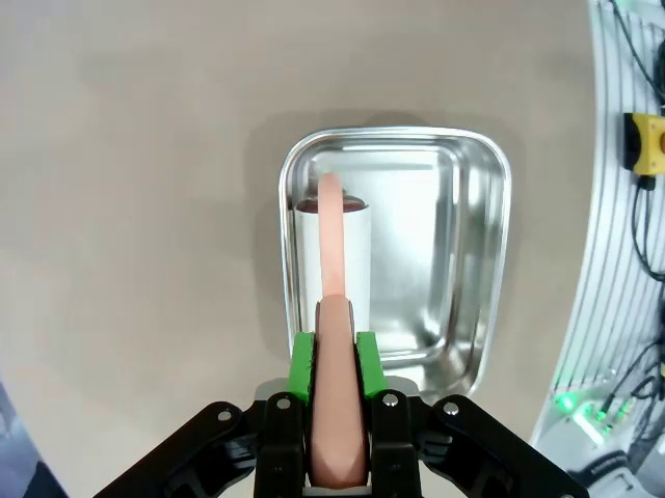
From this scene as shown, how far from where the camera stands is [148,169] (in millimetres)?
234

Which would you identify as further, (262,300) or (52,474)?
(52,474)

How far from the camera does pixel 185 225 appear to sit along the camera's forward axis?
24.8cm

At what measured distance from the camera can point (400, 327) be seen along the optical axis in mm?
282

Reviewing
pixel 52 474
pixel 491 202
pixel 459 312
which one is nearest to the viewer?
pixel 491 202

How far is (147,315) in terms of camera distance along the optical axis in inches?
10.56

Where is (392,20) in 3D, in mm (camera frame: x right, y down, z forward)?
(40, -154, 212)

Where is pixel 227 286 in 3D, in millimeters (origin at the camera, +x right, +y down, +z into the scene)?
(-76, 23, 264)

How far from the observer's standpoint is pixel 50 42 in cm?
19.5

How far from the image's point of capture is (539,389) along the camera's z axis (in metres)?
0.317

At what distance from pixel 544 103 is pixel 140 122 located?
0.947 ft

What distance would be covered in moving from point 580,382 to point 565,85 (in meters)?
0.500

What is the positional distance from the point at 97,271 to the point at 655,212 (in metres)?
0.698

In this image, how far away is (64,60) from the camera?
0.662 feet

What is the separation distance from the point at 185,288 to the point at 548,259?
0.284 metres

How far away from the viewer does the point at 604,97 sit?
36.6 cm

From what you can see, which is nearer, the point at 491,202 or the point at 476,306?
the point at 491,202
